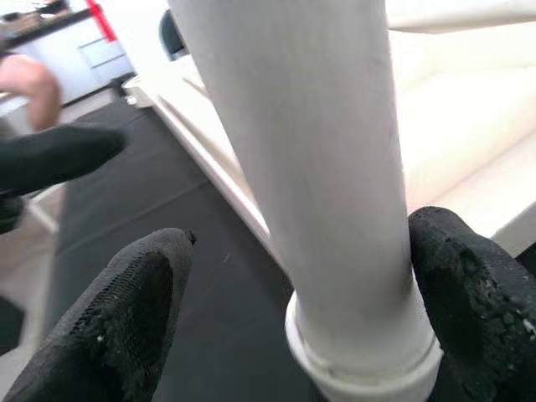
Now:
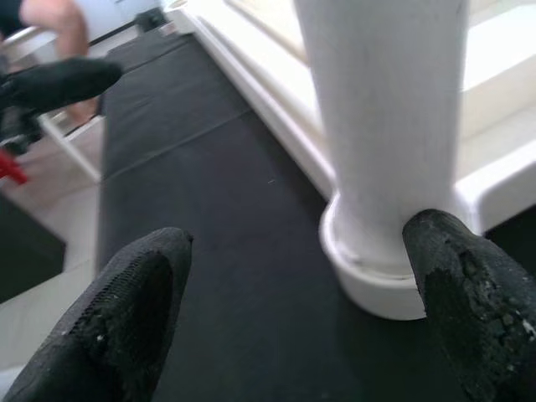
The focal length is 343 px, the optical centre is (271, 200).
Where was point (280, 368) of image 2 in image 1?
out of view
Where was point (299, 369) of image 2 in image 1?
out of view
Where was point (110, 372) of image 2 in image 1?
on the gripper
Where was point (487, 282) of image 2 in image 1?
on the gripper
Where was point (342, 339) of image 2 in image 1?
out of view
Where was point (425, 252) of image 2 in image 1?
on the gripper
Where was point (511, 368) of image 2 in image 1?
on the gripper
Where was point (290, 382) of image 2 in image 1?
out of view
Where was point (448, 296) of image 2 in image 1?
on the gripper
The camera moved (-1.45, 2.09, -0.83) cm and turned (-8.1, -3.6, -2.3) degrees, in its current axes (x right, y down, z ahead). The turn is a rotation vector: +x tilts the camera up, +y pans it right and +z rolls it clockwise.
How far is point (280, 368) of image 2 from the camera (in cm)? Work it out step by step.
Same point in image 1: out of view, so can't triangulate
Depth ≈ 15.1 cm
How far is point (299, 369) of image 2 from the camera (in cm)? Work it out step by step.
Same point in image 1: out of view, so can't triangulate
Depth ≈ 14.8 cm
